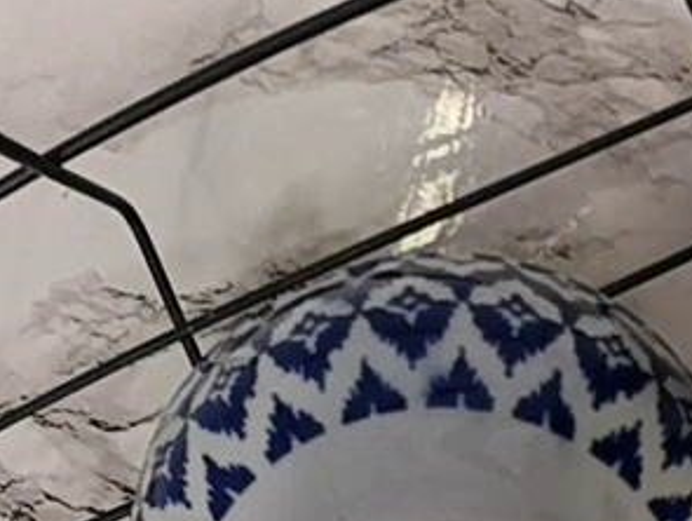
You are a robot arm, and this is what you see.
> Depth to the surface at (611, 275), please. Give it in centimetres. Tell me briefly.
The surface at (611, 275) appears at a camera distance of 16.7 cm.
> Depth to the bowl @ (435, 437), please. Give it in centimetres. Tell me briefly.
The bowl @ (435, 437) appears at a camera distance of 9.2 cm.
> Depth to the surface at (280, 388), please. Give it in centimetres. Tell me briefly.
The surface at (280, 388) appears at a camera distance of 10.2 cm.
> Depth to the surface at (611, 404), please. Give it in centimetres. Tell me briefly.
The surface at (611, 404) appears at a camera distance of 9.9 cm.
> Depth to the surface at (306, 200), please. Give it in centimetres. Tell me briefly.
The surface at (306, 200) appears at a camera distance of 17.4 cm.
